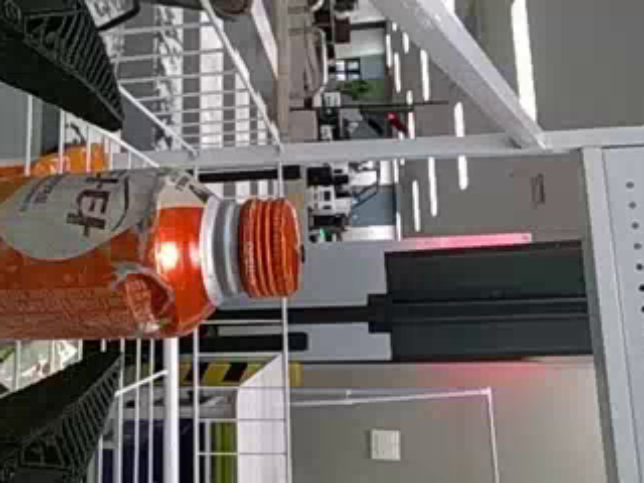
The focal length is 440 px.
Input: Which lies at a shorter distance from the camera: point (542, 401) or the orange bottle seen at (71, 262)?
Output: Comparing how far point (542, 401) and the orange bottle seen at (71, 262) are from the camera, the nearer is the orange bottle seen at (71, 262).
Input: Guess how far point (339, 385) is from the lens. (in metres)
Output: Relative to the camera, point (339, 385) sits at a depth of 1.95 metres.
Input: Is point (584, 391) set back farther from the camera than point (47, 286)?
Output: Yes.
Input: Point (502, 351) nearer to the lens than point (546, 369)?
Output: Yes.
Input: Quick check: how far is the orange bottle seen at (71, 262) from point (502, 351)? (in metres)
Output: The segment joining the orange bottle seen at (71, 262) and point (502, 351) has a length of 1.32 metres.
